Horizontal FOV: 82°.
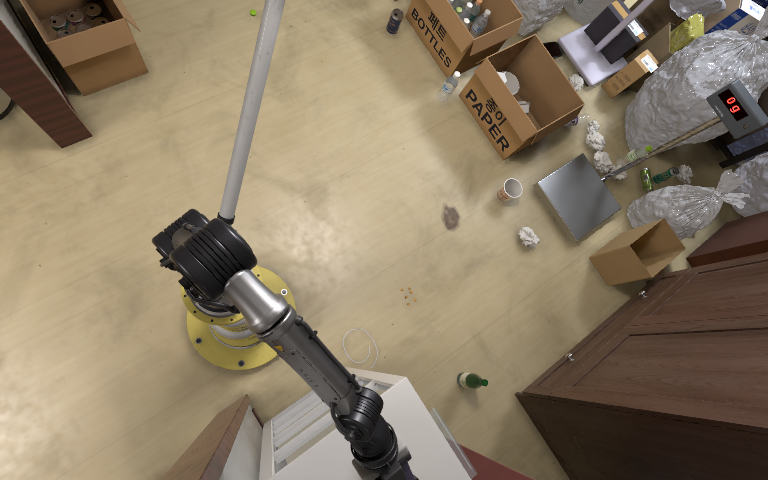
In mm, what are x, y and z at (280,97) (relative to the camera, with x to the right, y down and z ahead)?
(-489, -673, 2101)

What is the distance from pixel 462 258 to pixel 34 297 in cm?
175.0

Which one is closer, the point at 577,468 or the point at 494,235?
the point at 577,468

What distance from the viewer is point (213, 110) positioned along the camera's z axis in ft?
6.58

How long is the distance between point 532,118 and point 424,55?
26.70 inches

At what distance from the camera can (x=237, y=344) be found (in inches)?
66.57

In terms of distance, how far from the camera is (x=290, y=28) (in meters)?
2.20

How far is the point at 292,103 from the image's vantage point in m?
2.11

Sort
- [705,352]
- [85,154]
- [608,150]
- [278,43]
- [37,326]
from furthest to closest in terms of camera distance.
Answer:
[608,150]
[278,43]
[85,154]
[37,326]
[705,352]

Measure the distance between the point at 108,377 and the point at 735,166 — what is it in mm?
3494

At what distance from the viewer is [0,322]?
161.7cm

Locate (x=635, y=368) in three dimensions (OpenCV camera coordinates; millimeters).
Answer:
(892, 456, 1577)

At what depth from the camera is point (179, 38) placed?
80.66 inches

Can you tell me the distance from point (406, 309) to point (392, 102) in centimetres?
103.7

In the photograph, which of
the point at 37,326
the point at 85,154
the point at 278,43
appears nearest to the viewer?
the point at 37,326

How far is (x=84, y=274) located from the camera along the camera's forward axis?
5.644 ft

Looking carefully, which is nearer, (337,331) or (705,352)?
(705,352)

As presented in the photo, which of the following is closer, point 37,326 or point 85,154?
point 37,326

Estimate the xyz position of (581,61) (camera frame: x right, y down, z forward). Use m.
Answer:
(1.137, -1.027, 2.559)

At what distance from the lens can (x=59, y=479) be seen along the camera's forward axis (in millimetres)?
1548

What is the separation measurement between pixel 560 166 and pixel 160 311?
2062mm

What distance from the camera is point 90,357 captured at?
65.30 inches

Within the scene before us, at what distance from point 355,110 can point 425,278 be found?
2.911 feet
